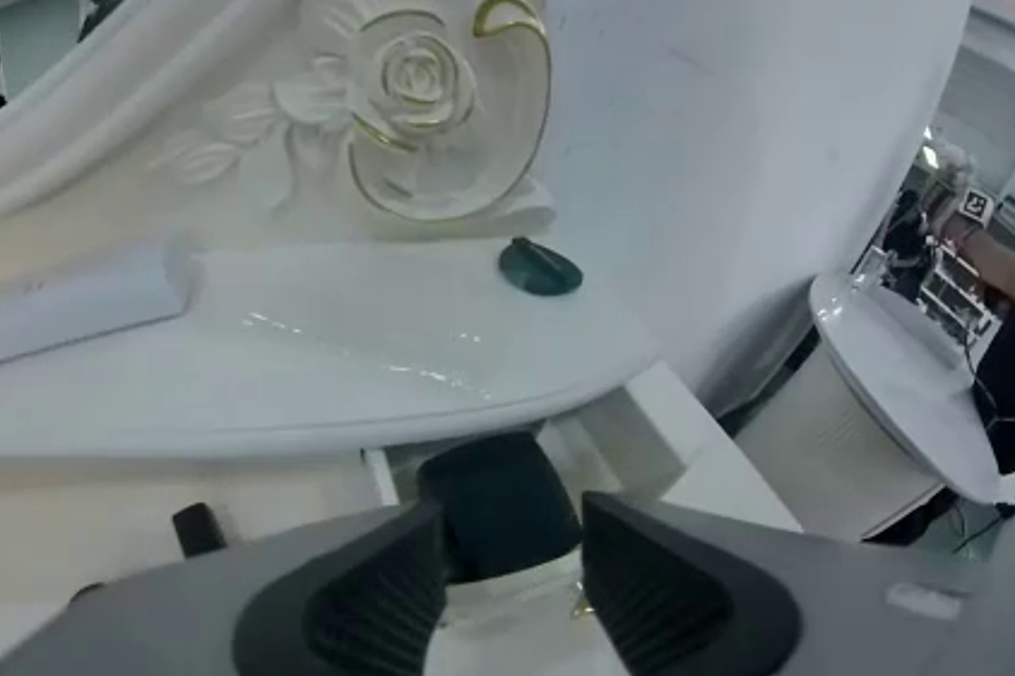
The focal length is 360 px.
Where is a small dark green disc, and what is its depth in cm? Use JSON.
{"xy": [542, 268], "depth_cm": 22.0}
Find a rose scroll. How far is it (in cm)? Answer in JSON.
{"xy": [419, 80], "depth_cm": 15.0}
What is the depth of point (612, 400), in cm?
20.3
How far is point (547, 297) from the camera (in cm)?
21.4
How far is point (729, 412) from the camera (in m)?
1.246
